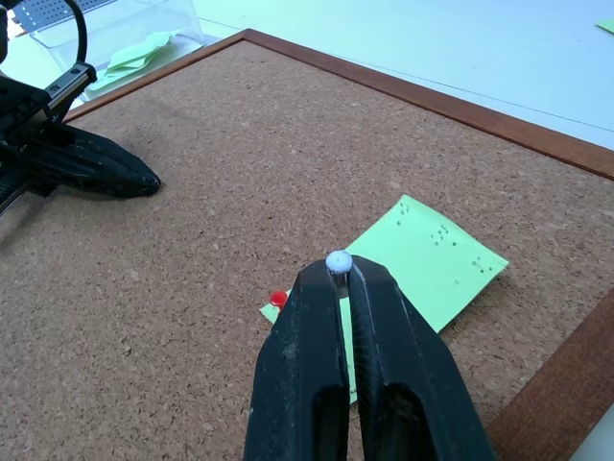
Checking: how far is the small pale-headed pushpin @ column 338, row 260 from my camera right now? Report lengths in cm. 9.1 cm
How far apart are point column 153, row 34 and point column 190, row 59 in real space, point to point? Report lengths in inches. 3.5 in
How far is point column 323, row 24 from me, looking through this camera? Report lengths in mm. 369 mm
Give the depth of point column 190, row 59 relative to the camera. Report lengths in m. 0.348 m
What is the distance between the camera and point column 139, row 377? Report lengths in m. 0.143 m
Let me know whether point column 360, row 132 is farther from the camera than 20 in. No
